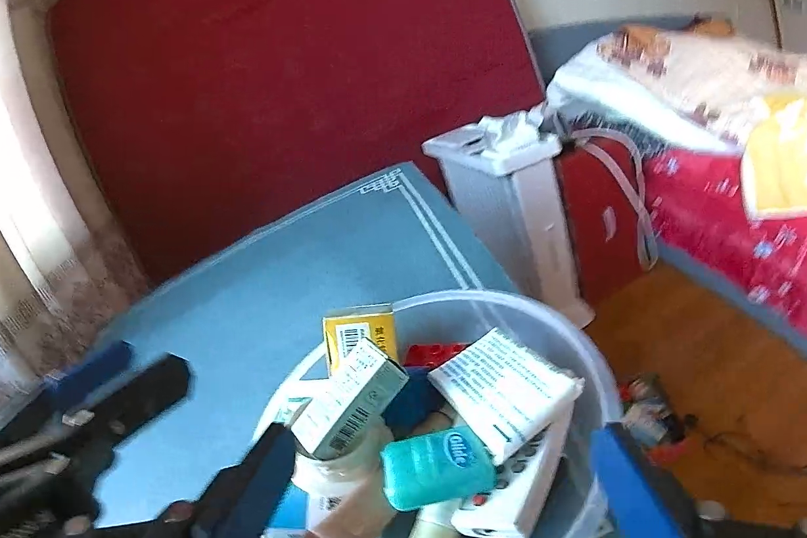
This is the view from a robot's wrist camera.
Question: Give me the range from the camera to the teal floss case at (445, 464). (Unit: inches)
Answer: I'd say 6.4 inches.

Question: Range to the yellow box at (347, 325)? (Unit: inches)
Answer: 9.0 inches.

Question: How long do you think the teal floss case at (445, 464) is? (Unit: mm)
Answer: Around 46 millimeters, longest side.

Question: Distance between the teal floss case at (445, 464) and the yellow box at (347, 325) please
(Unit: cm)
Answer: 10.4 centimeters

